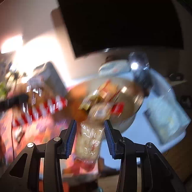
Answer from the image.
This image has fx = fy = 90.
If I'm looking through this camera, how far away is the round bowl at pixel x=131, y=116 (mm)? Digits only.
193

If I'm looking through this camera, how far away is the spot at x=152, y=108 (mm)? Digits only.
223

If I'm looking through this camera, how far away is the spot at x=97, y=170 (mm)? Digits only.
151

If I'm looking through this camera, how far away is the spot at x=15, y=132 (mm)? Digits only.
273

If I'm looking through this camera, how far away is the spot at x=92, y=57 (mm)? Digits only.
575

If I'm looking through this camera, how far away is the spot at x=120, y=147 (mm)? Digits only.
68

